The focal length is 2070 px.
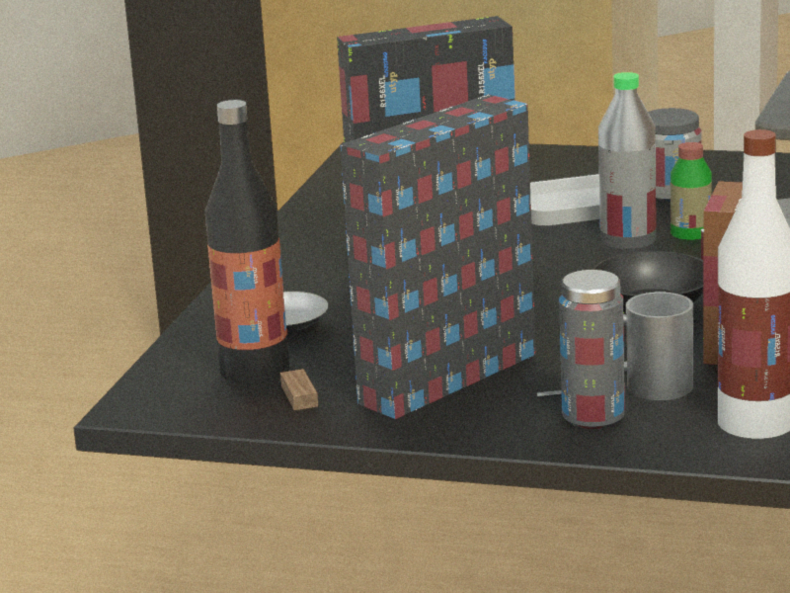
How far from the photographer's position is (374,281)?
2.075 meters

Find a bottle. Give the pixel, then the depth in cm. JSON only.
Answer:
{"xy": [689, 192], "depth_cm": 252.4}

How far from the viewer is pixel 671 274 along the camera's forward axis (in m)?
2.398

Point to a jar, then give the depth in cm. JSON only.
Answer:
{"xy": [592, 349], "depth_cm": 203.5}

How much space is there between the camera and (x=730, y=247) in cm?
198.2

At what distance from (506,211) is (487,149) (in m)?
0.079

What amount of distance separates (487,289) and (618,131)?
1.314 feet

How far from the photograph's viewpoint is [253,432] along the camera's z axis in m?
2.111

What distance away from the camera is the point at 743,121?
4.774 m

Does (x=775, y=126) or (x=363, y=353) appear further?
(x=775, y=126)

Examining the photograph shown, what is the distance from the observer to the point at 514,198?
2.164 m

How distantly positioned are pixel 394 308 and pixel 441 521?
5.060ft

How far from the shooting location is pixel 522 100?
3.645m

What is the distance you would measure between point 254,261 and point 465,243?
225 millimetres

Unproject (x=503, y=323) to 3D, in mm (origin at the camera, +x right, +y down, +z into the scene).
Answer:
(115, 29, 2200)

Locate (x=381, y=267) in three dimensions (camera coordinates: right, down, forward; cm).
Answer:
(-1.3, -2.9, 206.1)

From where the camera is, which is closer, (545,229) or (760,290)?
(760,290)

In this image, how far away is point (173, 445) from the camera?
6.965 ft

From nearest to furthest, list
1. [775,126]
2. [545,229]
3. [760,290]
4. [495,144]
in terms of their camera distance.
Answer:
[760,290] → [495,144] → [545,229] → [775,126]
